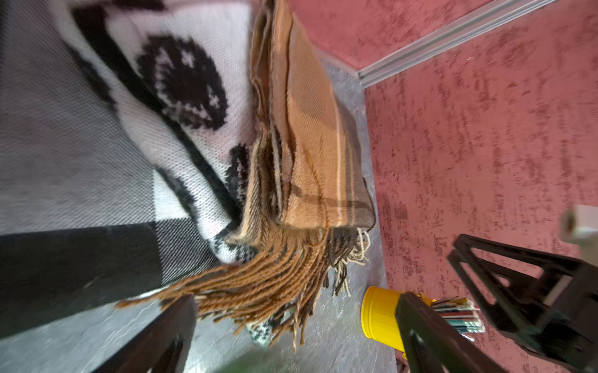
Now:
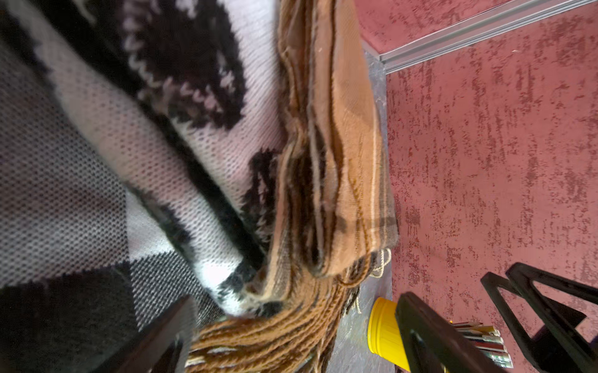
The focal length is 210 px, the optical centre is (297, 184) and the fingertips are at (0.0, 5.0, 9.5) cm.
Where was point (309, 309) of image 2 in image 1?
[280, 256]
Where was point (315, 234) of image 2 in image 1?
[276, 196]
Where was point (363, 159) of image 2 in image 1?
[325, 152]
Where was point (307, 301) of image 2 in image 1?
[277, 248]
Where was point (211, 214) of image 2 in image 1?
[207, 186]
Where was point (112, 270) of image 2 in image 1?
[145, 225]
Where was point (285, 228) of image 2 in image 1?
[255, 193]
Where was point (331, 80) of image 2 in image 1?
[286, 95]
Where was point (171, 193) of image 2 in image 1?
[181, 170]
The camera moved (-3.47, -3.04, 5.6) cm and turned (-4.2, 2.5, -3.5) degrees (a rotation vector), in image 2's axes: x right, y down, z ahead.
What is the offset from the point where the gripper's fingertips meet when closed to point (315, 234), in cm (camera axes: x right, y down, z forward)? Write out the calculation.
Match in image 1: (276, 196)
Lens distortion: small
Corrected for the turn = (276, 196) rotated by (4.2, -2.5, 3.5) degrees = (267, 179)
Shift in y = 179 − 234 = -55 px
Pixels from centre = 179 − 184 = -5 px
Depth = (focal length × move down − pixels from centre × move ahead) / shift = (210 × (-3.04) − (-5) × 5.6) / (-55) = (-638.4 − (-28)) / (-55) = -610.4 / (-55) = 11.1 cm
Right of the camera ≈ 1.0 cm
Down from the camera ≈ 2.5 cm
Offset = (right, down, depth) − fingertips = (1.0, 2.5, 11.1) − (0.0, 5.0, 9.5) = (1.0, -2.5, 1.6) cm
Between the fingers? no
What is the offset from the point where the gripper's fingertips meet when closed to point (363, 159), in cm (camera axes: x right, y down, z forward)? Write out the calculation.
Match in image 1: (325, 152)
Lens distortion: small
Corrected for the turn = (325, 152) rotated by (4.2, -2.5, 3.5) degrees = (318, 138)
Shift in x = 318 − 363 = -45 px
Pixels from centre = 318 − 297 = 21 px
Depth = (focal length × move right − pixels from centre × move ahead) / shift = (210 × (-3.47) − 21 × 5.6) / (-45) = (-728.7 − 117.6) / (-45) = -846.3 / (-45) = 18.8 cm
Right of the camera = (x − centre x) × depth / focal length = (363 − 297) × 18.8 / 210 = 5.9 cm
Down from the camera = (y − centre y) × depth / focal length = (159 − 184) × 18.8 / 210 = -2.2 cm
Offset = (right, down, depth) − fingertips = (5.9, -2.2, 18.8) − (0.0, 5.0, 9.5) = (5.9, -7.2, 9.3) cm
Between the fingers? no
